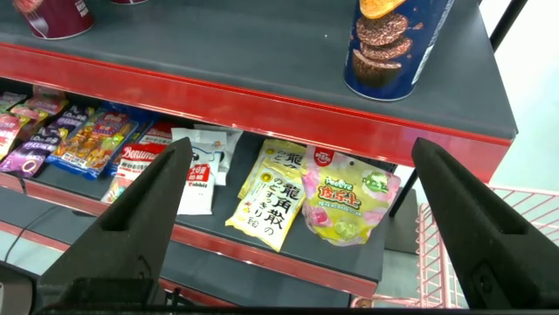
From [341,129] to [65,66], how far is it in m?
0.305

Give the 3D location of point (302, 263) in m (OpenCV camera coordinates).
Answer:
(0.051, 0.228, 0.606)

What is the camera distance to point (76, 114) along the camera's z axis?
32.19 inches

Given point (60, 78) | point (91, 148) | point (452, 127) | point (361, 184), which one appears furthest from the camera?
point (91, 148)

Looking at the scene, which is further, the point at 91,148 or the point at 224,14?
the point at 91,148

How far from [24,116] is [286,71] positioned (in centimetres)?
88.7

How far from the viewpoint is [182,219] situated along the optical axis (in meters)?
0.659

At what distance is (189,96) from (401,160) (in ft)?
0.710

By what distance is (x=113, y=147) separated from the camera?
746 mm

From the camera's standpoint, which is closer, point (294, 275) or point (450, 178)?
point (450, 178)

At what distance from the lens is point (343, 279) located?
0.602m

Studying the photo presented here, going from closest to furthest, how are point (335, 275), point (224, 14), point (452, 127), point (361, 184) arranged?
point (452, 127)
point (224, 14)
point (361, 184)
point (335, 275)

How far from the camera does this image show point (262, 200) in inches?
25.89

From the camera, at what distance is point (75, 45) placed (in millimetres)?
310

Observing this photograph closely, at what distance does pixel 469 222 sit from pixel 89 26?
414 millimetres

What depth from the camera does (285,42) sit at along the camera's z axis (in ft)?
1.059

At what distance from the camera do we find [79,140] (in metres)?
0.759

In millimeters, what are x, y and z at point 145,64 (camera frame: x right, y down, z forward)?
(-137, -95, 292)

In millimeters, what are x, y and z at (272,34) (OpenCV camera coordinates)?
(-8, -143, 335)

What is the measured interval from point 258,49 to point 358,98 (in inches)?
4.97

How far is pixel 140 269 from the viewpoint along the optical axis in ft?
0.254

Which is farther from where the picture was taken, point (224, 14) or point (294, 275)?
point (294, 275)

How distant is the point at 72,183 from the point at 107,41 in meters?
0.541
